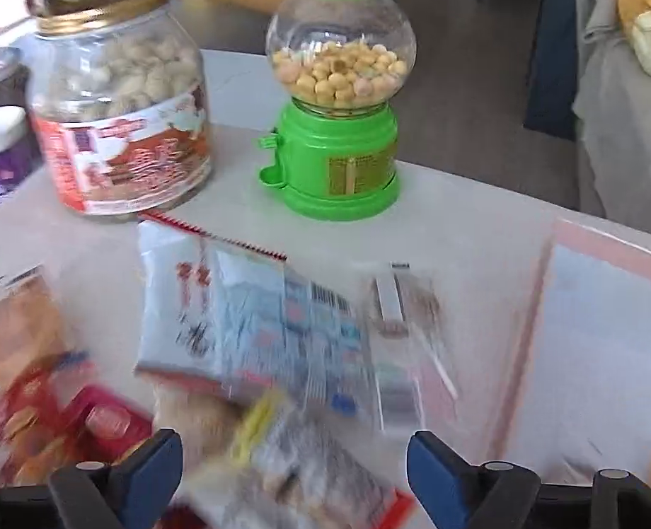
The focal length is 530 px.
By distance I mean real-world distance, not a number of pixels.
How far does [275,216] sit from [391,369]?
0.131 meters

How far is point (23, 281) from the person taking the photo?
257 mm

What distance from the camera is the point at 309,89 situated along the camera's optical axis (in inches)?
11.06

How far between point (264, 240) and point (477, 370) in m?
0.145

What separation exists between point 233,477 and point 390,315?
4.96 inches

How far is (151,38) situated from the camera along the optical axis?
0.279m

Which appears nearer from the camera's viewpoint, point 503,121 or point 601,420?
point 601,420

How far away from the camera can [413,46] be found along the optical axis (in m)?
0.281

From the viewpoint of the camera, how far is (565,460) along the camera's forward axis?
209mm

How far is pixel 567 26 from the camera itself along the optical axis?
49.10 inches

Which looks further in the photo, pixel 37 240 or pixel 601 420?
pixel 37 240

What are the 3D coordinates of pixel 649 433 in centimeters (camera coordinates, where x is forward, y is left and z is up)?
(21.7, -16.3, -7.9)

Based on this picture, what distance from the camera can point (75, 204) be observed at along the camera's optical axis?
1.052 ft

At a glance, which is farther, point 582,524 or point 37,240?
point 37,240

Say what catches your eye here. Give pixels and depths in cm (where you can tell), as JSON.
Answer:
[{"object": "pale blue-and-white bag", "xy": [243, 327], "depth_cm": 21.6}, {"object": "clear globe", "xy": [335, 100]}]

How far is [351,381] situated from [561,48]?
1419 mm

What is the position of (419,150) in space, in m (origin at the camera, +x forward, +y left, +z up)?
(1.349, -0.246, 0.301)

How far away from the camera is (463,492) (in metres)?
0.095
